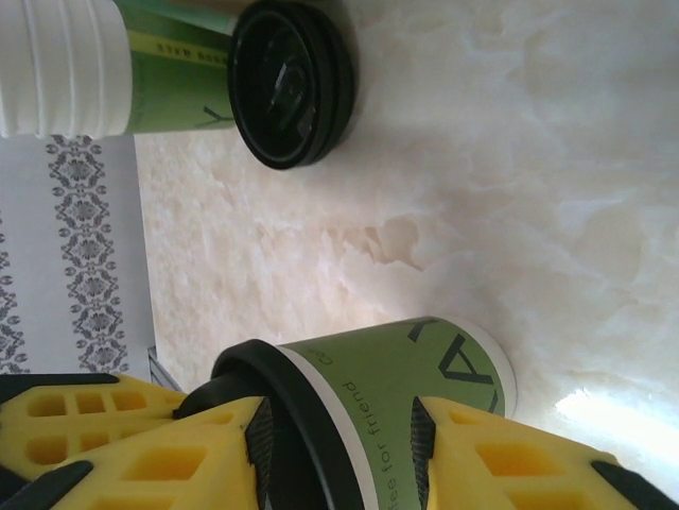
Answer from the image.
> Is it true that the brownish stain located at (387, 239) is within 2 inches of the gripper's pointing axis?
yes
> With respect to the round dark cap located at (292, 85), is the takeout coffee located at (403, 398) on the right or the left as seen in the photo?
right
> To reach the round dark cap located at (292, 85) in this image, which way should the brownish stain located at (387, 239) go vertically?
up
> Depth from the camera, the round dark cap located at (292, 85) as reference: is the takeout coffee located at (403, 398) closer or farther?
closer
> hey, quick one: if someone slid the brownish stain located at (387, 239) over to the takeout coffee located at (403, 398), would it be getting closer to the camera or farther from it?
closer
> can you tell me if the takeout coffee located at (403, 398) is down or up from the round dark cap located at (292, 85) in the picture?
down
